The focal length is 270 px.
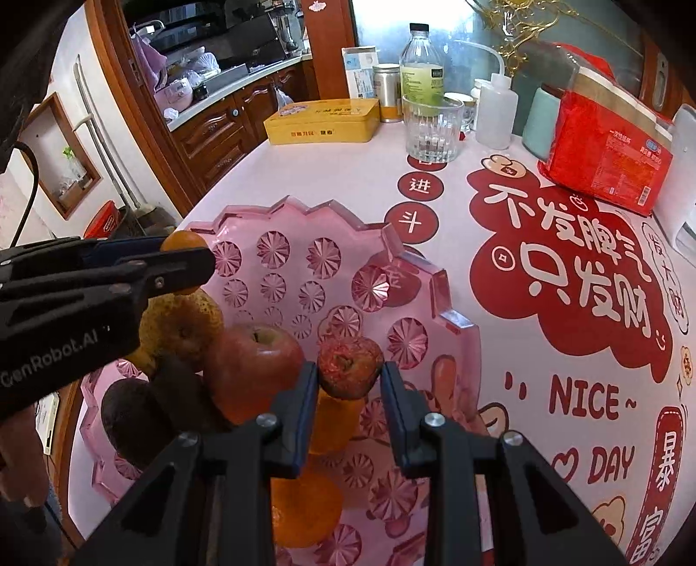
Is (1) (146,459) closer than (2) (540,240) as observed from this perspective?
Yes

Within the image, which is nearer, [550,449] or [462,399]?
[462,399]

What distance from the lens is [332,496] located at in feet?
0.33

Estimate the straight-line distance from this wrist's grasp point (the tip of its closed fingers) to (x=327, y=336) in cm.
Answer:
6.3

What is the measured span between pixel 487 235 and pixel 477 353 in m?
0.18

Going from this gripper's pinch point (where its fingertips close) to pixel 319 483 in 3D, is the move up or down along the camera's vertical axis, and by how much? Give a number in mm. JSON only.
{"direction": "down", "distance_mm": 50}

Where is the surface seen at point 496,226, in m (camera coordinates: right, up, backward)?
(0.157, 0.078, -0.244)

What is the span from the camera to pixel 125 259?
74mm

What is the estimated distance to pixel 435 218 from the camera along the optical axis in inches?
10.13

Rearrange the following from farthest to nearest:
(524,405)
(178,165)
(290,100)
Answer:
(290,100), (178,165), (524,405)

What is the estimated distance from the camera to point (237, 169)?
0.37 metres

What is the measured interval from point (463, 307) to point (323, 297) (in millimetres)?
112

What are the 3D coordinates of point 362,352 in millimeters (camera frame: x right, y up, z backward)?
(6, -24, -118)

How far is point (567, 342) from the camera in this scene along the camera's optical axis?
171 millimetres

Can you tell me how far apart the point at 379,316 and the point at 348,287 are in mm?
31

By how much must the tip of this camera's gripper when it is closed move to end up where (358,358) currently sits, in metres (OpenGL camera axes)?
(0.003, 0.010, 0.013)

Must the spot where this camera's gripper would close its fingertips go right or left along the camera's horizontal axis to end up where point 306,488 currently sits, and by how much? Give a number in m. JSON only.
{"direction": "left", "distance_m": 0.021}

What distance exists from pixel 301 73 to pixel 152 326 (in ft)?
6.92

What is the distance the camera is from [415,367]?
138mm

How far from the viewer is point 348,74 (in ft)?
1.21

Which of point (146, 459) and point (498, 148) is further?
point (498, 148)

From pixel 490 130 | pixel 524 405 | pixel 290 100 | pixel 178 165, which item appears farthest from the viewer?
pixel 290 100

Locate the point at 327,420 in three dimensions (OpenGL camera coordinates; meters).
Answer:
(-0.011, -0.063, -0.130)

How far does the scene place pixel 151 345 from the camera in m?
0.12

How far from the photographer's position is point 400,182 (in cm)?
29.7

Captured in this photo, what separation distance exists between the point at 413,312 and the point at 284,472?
107mm

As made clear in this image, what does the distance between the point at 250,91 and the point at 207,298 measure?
1.54 metres
